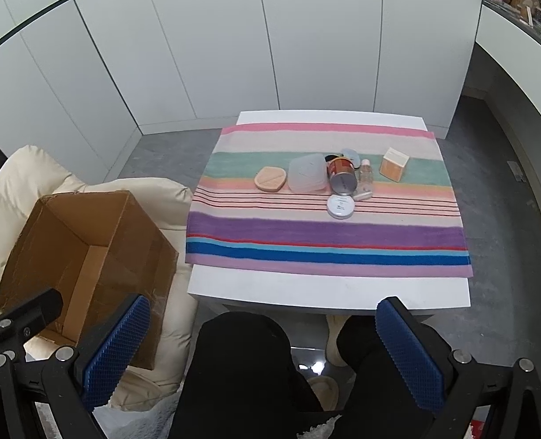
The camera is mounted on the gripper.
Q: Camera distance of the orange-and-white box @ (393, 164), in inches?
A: 20.6
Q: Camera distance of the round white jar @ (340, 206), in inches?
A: 20.5
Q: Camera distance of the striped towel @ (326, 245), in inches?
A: 19.5
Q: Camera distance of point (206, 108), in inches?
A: 51.9
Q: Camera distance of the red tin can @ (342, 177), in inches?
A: 20.0
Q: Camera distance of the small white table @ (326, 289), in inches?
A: 17.8
